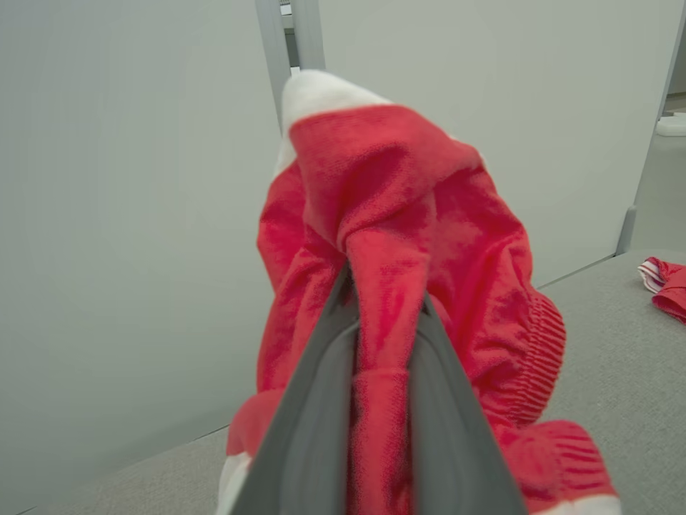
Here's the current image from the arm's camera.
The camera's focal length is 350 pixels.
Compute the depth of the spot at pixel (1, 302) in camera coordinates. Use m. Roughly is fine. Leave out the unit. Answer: 0.49
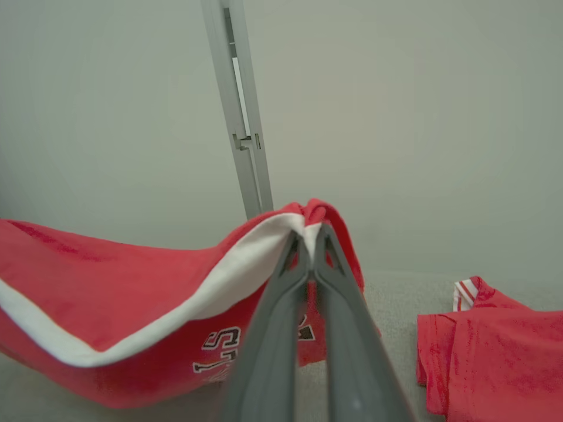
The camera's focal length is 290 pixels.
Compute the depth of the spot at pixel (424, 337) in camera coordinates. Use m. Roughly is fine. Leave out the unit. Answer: 0.25
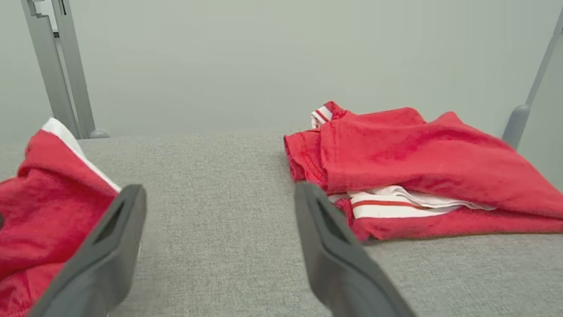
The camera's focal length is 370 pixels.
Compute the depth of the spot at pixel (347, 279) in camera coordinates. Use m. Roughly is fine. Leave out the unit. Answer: 0.08
